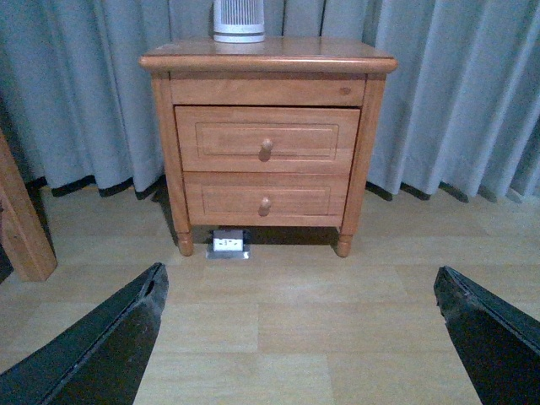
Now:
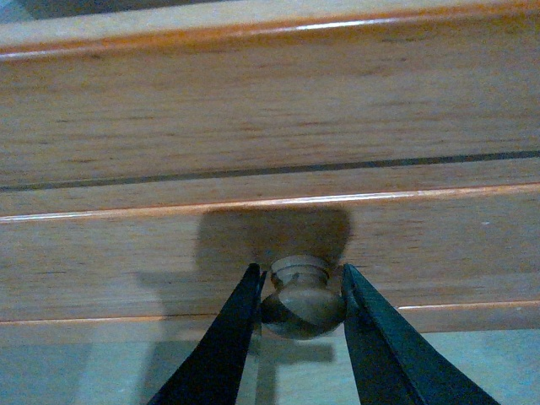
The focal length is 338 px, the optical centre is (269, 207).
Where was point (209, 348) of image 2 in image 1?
on the gripper
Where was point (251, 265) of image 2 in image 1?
moved
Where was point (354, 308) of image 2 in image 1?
on the gripper
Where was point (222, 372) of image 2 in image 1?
on the gripper
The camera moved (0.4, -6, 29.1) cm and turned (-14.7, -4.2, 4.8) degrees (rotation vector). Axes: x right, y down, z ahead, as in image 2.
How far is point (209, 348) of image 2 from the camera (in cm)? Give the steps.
Match in image 1: it moves with the camera, so can't triangulate
Depth by eye ~ 6.7 cm
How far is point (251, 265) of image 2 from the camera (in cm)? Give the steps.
Match in image 1: it moved, so can't triangulate
Depth by eye ~ 8.7 cm
